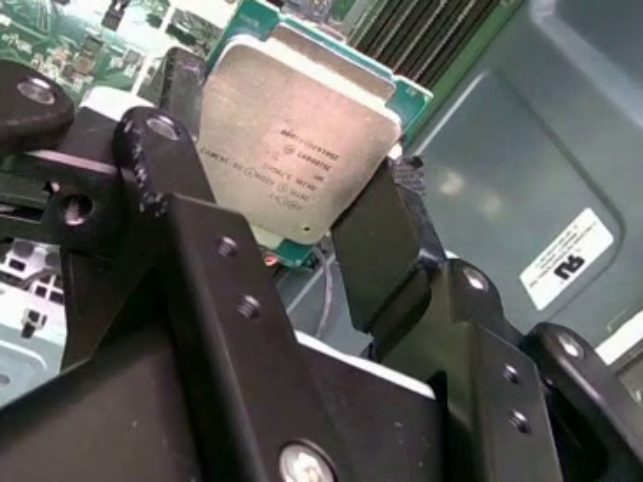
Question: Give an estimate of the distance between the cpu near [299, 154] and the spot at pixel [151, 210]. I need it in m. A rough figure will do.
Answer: Around 0.06 m.

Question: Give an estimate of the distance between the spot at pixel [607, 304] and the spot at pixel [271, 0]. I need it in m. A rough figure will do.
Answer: Around 0.16 m.

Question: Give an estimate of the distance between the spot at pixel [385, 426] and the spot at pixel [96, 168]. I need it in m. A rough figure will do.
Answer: Around 0.06 m.

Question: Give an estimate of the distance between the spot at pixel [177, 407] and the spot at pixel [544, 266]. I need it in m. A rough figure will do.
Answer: Around 0.17 m.

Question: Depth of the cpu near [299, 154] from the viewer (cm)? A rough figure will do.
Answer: The cpu near [299, 154] sits about 15 cm away.

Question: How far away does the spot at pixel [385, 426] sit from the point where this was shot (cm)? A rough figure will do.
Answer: Roughly 9 cm.

